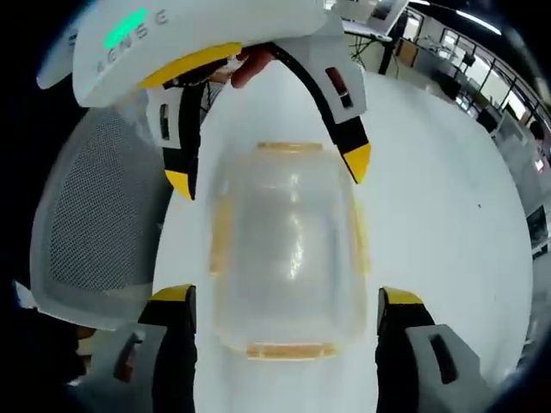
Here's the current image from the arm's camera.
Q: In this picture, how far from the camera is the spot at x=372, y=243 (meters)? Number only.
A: 0.199
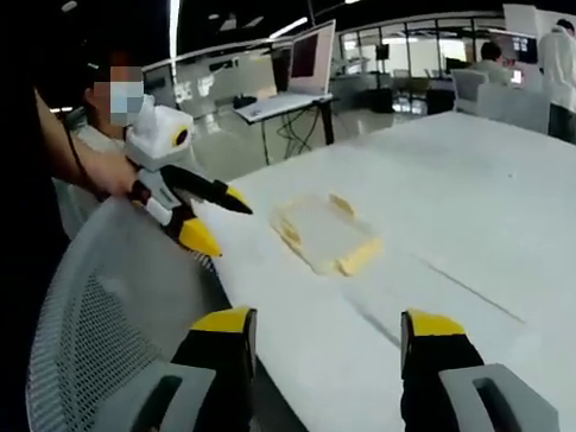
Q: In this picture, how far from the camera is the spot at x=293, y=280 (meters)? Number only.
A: 0.313
